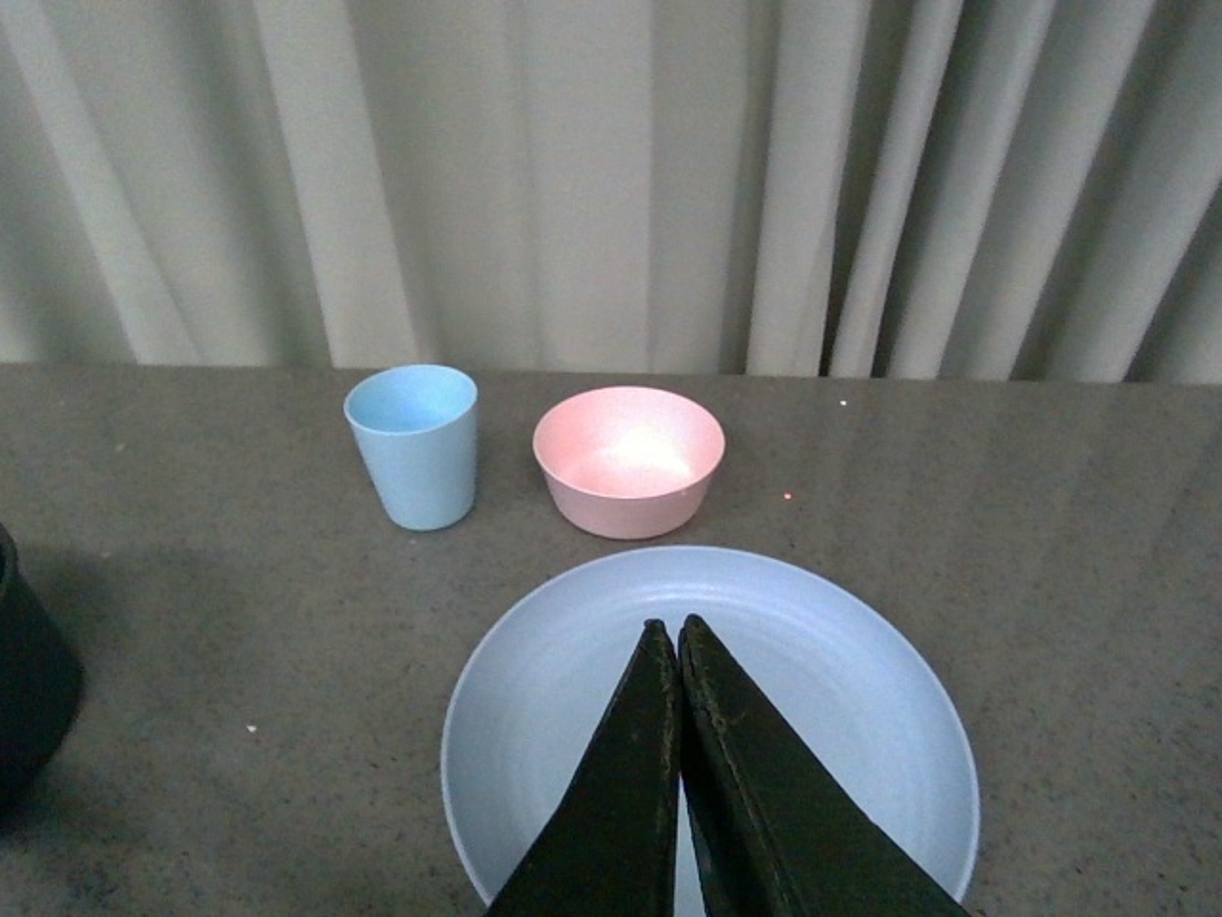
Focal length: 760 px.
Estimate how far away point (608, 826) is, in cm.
6.4
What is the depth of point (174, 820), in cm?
32.4
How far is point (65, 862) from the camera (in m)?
0.310
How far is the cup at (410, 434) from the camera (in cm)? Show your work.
Physical size ≈ 10.1 cm
Edge pixels: (410, 365), (410, 528)
Size in pixels = 528 - 365 = 163 px
Distance = focal length * physical size / size in pixels = 760 * 10.1 / 163 = 47.1 cm
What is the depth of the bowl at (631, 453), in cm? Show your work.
Physical size ≈ 11.2 cm
Edge pixels: (539, 462), (718, 462)
Size in pixels = 718 - 539 = 179 px
Distance = focal length * physical size / size in pixels = 760 * 11.2 / 179 = 47.6 cm
